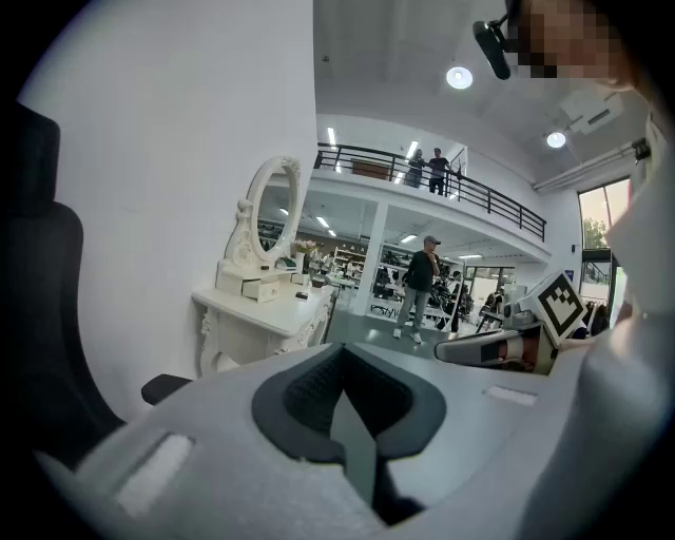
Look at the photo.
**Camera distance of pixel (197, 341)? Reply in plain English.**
Around 0.509 metres.

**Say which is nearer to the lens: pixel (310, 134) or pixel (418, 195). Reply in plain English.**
That would be pixel (310, 134).

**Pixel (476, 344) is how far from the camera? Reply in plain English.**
0.129 metres from the camera.

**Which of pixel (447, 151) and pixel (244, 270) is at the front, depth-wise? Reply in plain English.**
Pixel (244, 270) is the nearer one.

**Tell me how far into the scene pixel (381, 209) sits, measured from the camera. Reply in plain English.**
3.123 metres or so.

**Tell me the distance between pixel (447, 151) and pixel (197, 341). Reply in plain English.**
I get 5.813 metres.

